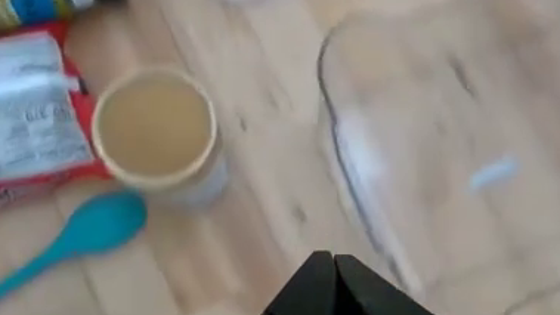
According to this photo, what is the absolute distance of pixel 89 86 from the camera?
0.346 m

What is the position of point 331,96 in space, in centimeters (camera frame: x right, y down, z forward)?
(3.8, -4.4, 35.4)

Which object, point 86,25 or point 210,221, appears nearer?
point 210,221

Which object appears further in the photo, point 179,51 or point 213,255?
point 179,51

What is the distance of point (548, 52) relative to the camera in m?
0.369

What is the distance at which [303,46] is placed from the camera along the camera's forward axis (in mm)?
361

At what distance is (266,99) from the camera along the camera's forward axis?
35.1 centimetres

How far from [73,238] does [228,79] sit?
0.498ft

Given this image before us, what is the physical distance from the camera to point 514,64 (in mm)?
366

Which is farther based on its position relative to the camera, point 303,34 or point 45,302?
point 303,34

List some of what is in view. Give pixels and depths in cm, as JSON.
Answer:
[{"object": "teal spoon", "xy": [24, 271], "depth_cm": 31.0}]

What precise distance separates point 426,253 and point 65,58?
0.284 m

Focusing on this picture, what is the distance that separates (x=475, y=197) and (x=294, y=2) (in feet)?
0.643

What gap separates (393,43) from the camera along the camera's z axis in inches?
14.37

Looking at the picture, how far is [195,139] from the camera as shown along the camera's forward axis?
0.228 metres

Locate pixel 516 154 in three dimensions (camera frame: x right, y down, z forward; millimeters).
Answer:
(175, -2, 351)

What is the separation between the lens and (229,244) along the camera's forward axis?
32.7 centimetres

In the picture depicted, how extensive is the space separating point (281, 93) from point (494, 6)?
0.181 metres
